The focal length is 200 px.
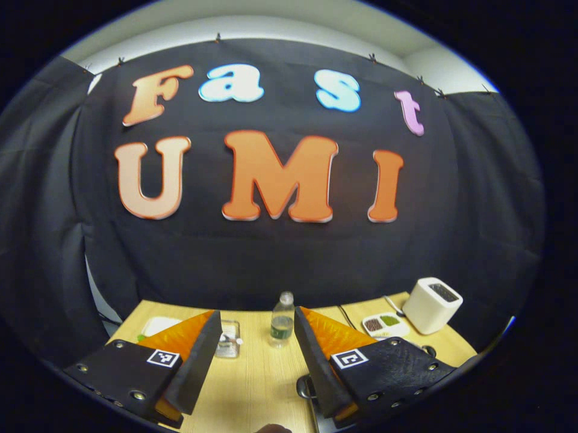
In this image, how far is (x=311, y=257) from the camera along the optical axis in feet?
1.785

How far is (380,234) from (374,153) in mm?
285

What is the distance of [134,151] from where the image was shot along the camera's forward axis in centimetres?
39.9

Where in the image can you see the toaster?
[432, 305]

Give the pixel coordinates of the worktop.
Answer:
[256, 379]

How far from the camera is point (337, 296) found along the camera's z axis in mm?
646

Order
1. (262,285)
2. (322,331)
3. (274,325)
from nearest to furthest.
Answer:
(322,331), (274,325), (262,285)

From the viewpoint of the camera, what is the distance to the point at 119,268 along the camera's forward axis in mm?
497

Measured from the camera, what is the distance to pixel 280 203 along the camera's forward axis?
503mm

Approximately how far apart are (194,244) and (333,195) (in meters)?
0.420

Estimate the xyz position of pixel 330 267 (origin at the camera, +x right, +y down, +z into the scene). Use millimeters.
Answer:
(132, 176, 569)

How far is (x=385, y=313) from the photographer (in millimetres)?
618

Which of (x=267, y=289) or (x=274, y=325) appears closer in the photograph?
(x=274, y=325)

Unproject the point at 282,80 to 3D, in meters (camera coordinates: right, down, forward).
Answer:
(0.005, -0.424, 0.405)

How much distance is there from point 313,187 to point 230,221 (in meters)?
0.243

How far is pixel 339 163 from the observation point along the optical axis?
19.49 inches

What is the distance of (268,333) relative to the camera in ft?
1.589

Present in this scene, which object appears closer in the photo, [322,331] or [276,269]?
[322,331]

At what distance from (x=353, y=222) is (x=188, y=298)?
24.86 inches
